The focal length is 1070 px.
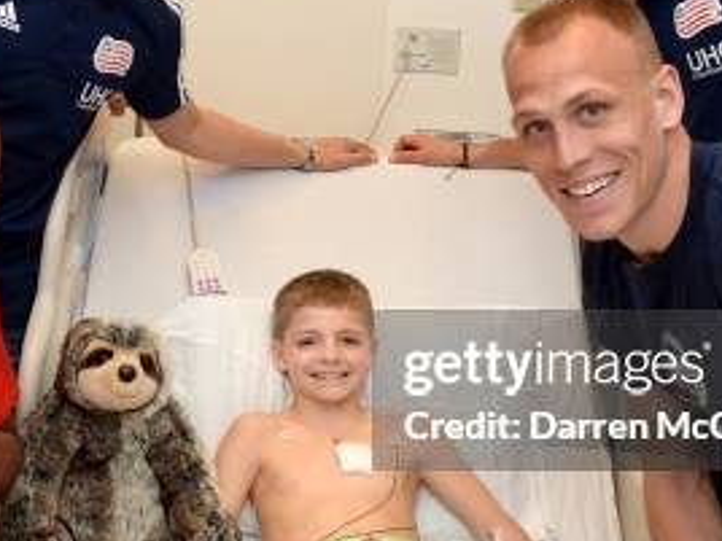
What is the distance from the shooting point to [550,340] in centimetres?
233

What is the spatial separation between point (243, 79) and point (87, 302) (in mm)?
1278

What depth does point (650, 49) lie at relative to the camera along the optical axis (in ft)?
5.04

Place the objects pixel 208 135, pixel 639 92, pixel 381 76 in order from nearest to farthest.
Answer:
pixel 639 92
pixel 208 135
pixel 381 76

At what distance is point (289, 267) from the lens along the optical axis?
2354 millimetres

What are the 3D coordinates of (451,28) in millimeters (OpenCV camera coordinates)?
(276, -754, 3359)

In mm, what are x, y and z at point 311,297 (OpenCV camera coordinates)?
(-99, 51, 2091)

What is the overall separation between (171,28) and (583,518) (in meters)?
1.23

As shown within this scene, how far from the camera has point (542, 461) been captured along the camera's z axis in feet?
7.20

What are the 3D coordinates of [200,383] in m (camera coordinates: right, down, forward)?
(-0.32, 0.22, 2.13)

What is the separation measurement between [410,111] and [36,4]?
5.76 ft

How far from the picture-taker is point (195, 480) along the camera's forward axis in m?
1.82

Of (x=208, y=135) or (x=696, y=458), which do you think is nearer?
(x=696, y=458)

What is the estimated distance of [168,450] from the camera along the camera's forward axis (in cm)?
182

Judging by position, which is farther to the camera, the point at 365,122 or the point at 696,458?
the point at 365,122

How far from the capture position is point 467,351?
7.47 ft

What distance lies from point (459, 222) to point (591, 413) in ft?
1.65

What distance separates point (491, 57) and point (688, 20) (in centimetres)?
136

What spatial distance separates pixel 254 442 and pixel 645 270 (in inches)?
30.7

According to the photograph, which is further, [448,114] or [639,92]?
[448,114]

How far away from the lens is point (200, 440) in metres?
1.91

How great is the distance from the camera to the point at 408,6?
333 centimetres

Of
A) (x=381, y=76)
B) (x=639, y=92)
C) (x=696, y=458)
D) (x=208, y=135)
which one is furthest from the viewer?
(x=381, y=76)
